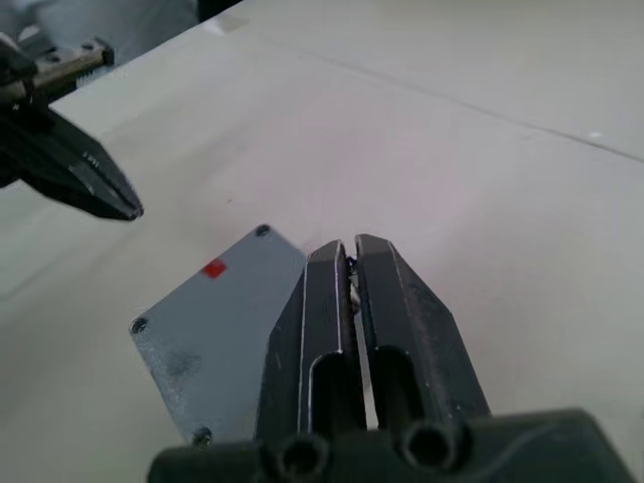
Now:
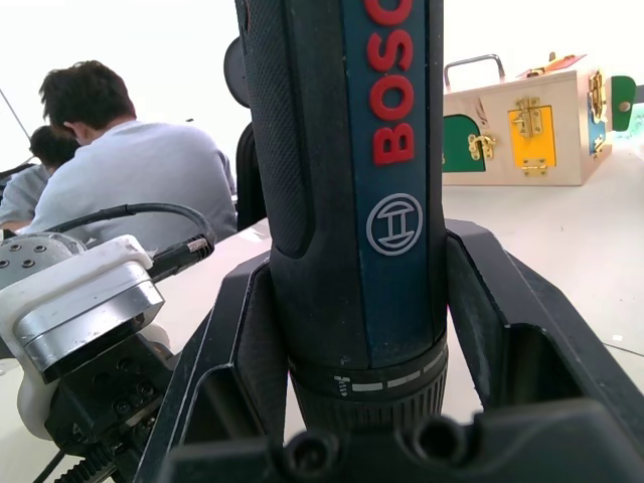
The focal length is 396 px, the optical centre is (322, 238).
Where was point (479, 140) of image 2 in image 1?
out of view
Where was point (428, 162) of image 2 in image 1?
moved
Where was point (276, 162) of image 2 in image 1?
moved
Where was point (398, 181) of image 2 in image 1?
moved
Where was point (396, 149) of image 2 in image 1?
moved
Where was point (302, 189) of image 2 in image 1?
moved
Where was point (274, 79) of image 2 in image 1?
moved
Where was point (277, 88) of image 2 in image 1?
moved
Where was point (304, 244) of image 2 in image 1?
moved
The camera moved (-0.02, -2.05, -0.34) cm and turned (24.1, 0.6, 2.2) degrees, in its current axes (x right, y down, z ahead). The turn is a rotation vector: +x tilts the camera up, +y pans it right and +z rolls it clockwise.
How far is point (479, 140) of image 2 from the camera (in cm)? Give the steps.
Match in image 1: out of view, so can't triangulate
Estimated depth: about 47.5 cm
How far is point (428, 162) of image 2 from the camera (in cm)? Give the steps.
Match in image 1: it moved, so can't triangulate
Estimated depth: about 6.8 cm
